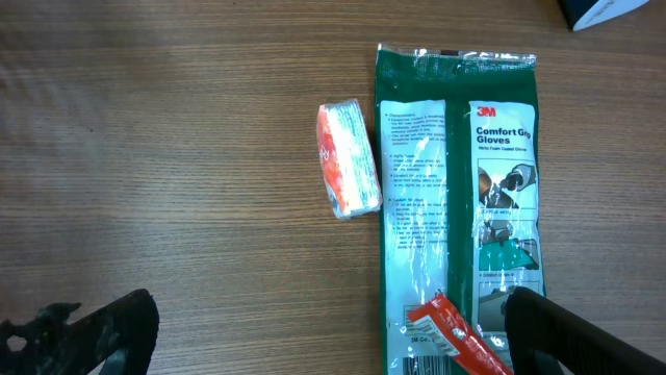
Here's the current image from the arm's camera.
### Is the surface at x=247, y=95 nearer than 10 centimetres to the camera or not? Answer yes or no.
No

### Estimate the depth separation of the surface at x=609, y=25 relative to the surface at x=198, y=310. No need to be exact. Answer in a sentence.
Along the optical axis, the surface at x=609, y=25 is offset behind the surface at x=198, y=310 by 6 centimetres.

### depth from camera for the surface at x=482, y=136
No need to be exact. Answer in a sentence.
The range from the camera to the surface at x=482, y=136 is 26 centimetres.

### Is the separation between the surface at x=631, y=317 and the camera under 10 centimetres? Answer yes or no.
No

